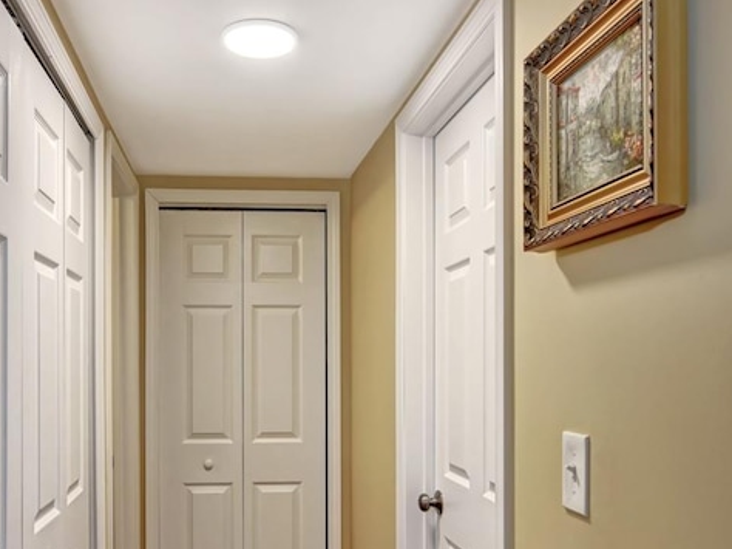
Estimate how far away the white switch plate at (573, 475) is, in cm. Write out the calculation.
Edge pixels: (575, 431), (575, 515)
Real span: about 14.2 cm
Span in pixels = 515 - 431 = 84 px
Focal length: about 710 px
Distance = focal length * real span / span in pixels = 710 * 14.2 / 84 = 120.0 cm
